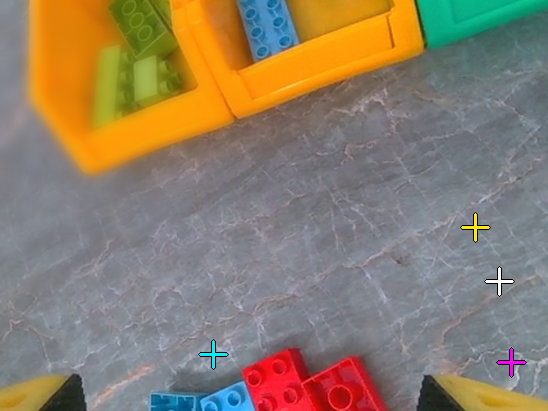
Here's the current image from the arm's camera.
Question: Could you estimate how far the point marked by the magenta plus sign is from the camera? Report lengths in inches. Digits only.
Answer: 10.2

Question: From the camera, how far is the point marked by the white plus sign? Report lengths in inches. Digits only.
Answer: 10.7

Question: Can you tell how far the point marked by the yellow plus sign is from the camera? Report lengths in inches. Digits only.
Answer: 11.1

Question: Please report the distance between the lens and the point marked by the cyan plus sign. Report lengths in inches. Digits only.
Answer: 12.5

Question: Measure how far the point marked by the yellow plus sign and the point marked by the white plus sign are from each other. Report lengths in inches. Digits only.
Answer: 1.2

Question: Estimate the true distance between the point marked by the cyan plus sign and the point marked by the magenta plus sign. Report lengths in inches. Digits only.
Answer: 6.7

